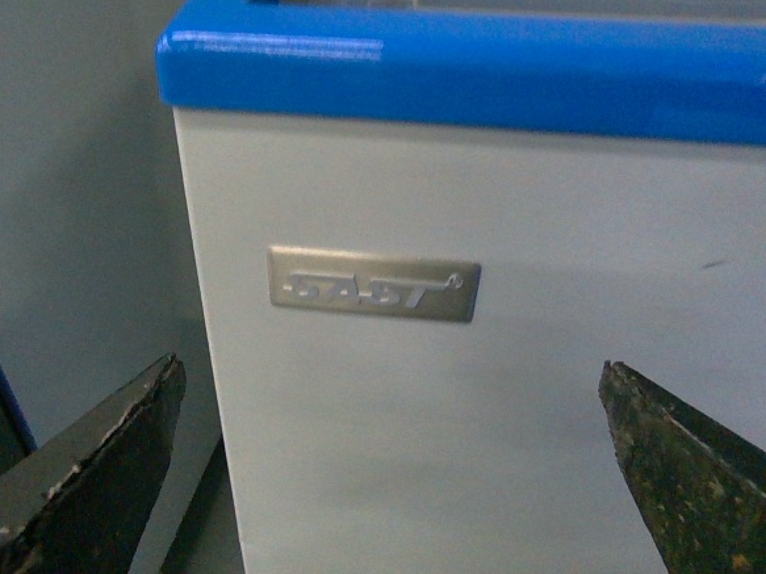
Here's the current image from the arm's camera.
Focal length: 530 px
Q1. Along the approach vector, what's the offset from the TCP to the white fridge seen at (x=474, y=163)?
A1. Around 9.0 centimetres forward.

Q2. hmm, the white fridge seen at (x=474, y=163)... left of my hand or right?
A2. Right, that's it.

